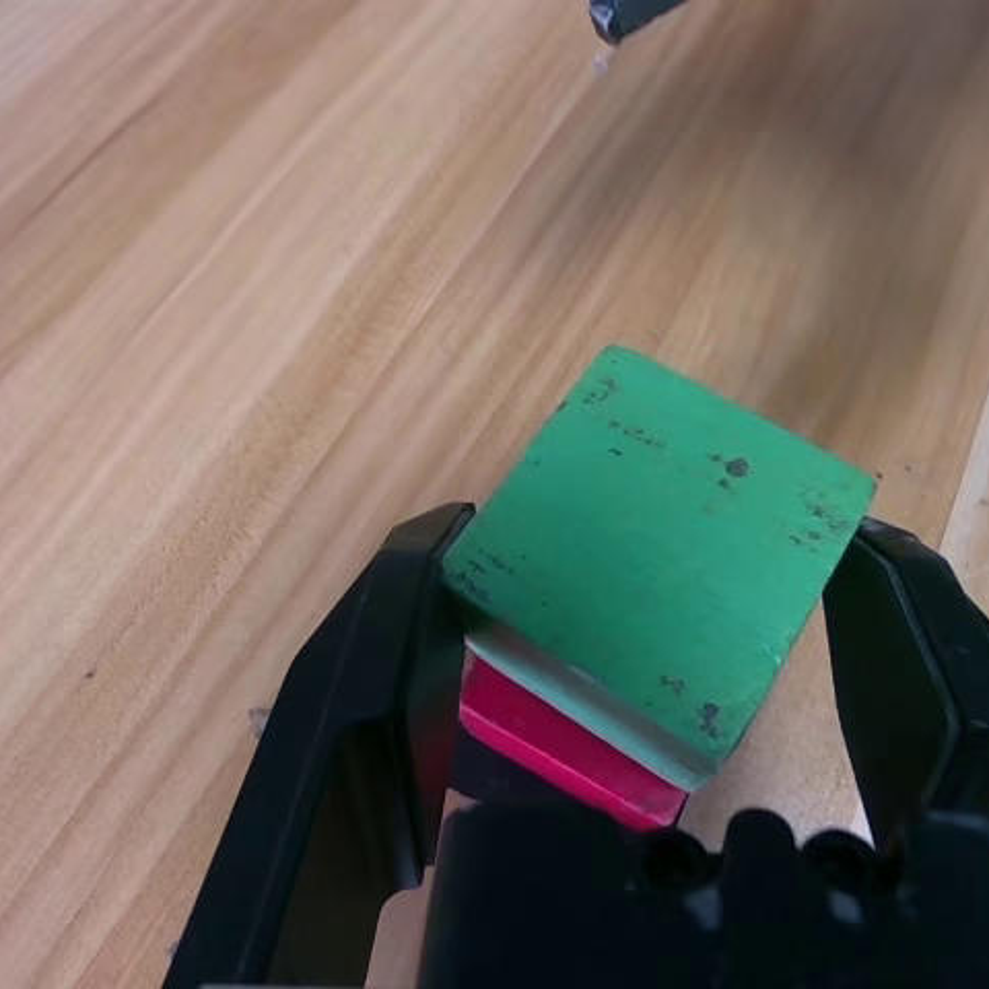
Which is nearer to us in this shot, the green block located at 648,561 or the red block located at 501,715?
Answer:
the green block
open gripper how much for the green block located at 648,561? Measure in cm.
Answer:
3.9 cm
